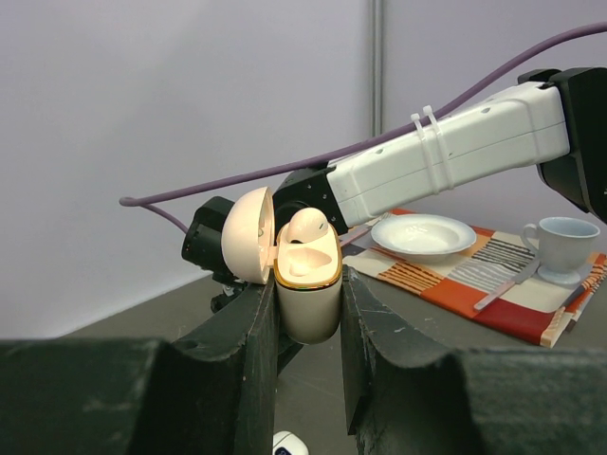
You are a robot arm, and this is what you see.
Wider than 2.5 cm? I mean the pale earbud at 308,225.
no
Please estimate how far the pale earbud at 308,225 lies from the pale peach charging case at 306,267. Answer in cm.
2.1 cm
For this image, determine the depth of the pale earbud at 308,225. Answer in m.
0.135 m
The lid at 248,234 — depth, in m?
0.111 m
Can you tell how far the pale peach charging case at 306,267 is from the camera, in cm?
11.9 cm
